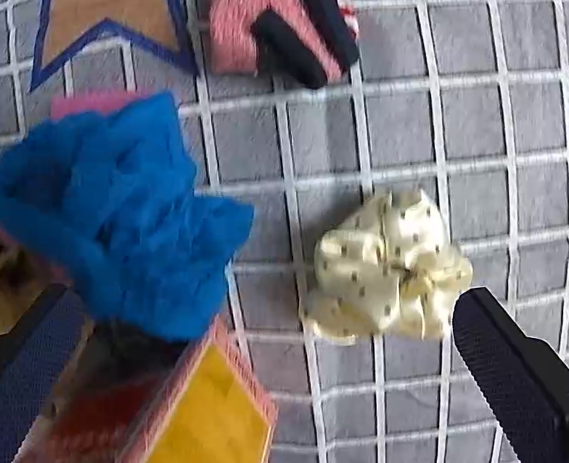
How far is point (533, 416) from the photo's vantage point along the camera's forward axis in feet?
0.23

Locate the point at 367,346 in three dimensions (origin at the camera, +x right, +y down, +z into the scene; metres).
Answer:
(0.047, 0.066, 0.245)

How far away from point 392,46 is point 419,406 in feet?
0.68

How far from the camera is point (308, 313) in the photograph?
0.20 metres

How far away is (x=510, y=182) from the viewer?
0.21 metres

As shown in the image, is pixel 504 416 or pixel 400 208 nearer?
pixel 504 416

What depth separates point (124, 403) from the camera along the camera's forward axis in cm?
17.8

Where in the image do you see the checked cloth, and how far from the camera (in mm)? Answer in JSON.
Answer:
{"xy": [478, 27], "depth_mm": 193}

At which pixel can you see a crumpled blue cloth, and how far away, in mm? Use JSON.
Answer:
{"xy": [115, 216], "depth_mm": 166}

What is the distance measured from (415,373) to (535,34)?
19.9 cm

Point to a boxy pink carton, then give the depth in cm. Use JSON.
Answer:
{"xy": [152, 456], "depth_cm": 14.2}

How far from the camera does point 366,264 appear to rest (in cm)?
18.6

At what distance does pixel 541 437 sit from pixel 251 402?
18.7cm

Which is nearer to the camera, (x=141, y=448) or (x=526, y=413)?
(x=526, y=413)

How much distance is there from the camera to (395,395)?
25.2 centimetres

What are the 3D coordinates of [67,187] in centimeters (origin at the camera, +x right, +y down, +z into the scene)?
(-8.4, -1.5, 15.7)

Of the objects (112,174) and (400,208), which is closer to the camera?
(112,174)

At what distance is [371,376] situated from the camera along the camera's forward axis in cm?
25.0

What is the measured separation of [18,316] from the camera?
0.511 feet

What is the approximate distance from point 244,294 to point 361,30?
5.91 inches

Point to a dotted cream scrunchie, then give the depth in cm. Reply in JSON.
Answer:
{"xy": [387, 267], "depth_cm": 18.5}
